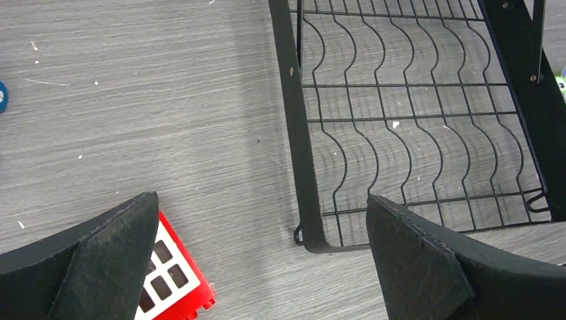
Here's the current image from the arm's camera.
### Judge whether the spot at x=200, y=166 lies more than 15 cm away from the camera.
Yes.

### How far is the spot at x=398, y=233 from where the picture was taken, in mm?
115

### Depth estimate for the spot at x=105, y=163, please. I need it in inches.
12

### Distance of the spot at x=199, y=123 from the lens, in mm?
334

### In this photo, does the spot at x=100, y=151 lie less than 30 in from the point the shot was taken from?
Yes.

